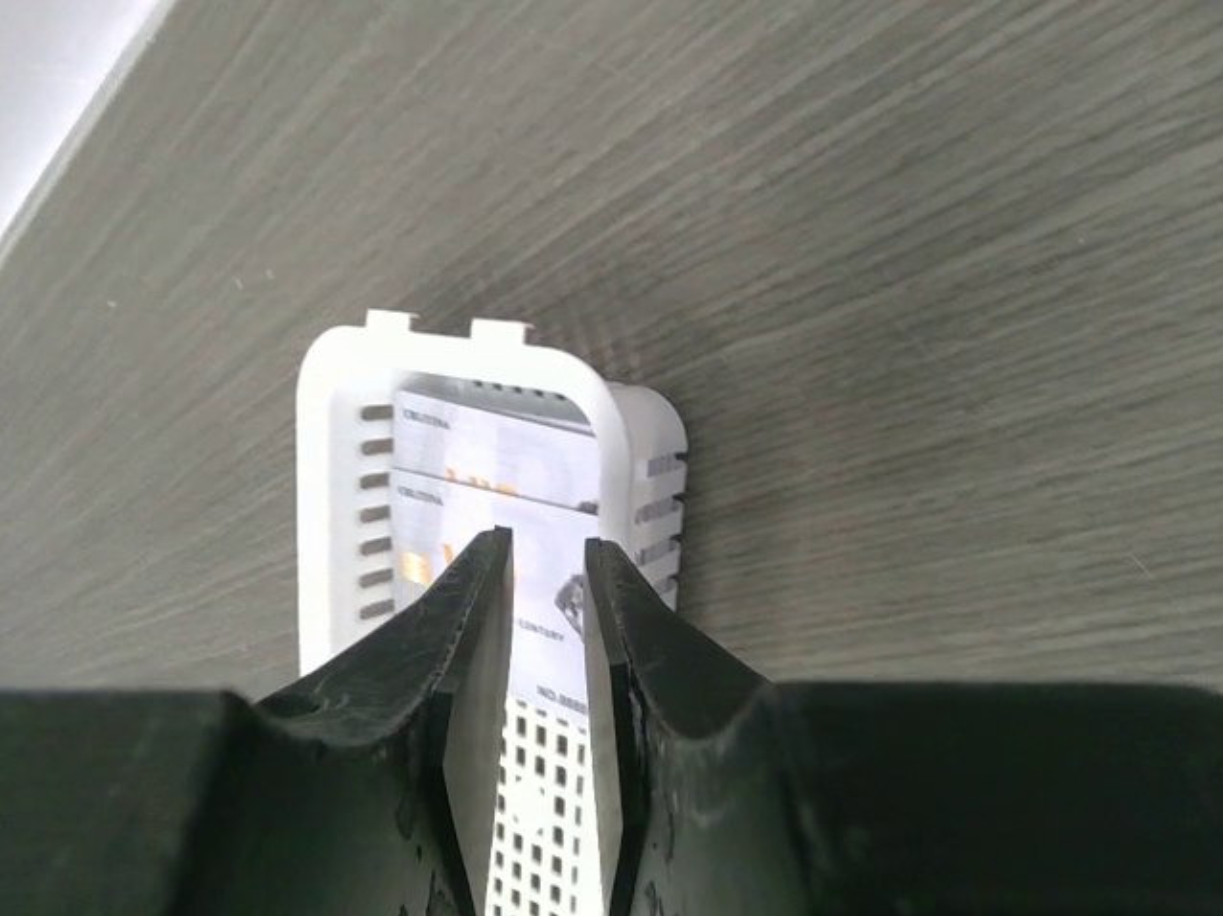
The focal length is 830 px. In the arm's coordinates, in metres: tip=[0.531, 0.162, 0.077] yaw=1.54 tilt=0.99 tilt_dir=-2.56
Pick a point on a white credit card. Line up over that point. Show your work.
White credit card: at (482, 449)
Spot straight below the gripper: (687, 517)
Offset right in the image ≈ -0.052 m
Offset up in the image ≈ 0.012 m
Image right, in the arm's axes = (cos(yaw), sin(yaw)) = (cos(1.54), sin(1.54)) = (0.031, 1.000)
Image up, in the arm's axes = (-sin(yaw), cos(yaw)) = (-1.000, 0.031)
Move = offset right * image right + offset up * image up = -0.052 * (0.031, 1.000) + 0.012 * (-1.000, 0.031) = (-0.014, -0.052) m
New position = tip + move = (0.531, 0.162) + (-0.014, -0.052) = (0.517, 0.110) m
Distance to move = sqrt((-0.014)^2 + (-0.052)^2) = 0.054 m
Lined up before the move (within 0.02 m)? 0.054 >= 0.02, so no
